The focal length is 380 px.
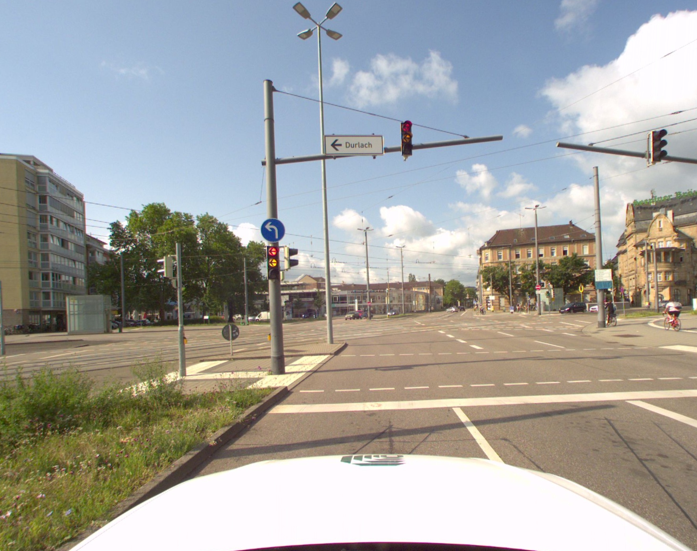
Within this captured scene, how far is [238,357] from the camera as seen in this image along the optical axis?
13.3m

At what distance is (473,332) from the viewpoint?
23.0 metres

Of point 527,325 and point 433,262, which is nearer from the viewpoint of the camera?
point 527,325

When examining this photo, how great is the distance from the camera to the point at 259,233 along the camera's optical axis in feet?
31.0

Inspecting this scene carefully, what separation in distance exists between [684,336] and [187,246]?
59.6 m

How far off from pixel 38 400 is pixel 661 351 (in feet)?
54.0

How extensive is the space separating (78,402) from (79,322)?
149 ft

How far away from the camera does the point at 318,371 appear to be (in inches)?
390

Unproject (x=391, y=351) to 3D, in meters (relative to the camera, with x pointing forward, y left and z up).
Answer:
(14.71, -1.72, -2.90)

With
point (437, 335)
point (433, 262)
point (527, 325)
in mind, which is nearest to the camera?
point (437, 335)

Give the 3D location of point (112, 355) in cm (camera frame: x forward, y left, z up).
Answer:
(1742, 1051, -353)

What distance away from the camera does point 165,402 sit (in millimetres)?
6113

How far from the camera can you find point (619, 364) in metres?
9.86

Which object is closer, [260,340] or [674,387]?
[674,387]

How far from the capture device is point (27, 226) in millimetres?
55087

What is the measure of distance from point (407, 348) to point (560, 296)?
65.3 meters

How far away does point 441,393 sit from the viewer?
686 cm

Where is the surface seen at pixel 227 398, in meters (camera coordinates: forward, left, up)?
(5.93, 1.86, -1.89)

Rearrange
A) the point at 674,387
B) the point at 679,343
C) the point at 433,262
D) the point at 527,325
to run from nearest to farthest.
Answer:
the point at 674,387 < the point at 679,343 < the point at 527,325 < the point at 433,262

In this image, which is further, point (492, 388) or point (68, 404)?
point (492, 388)

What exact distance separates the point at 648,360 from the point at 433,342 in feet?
29.0

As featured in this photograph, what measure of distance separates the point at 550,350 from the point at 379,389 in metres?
9.22

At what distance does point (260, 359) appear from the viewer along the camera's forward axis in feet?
43.0
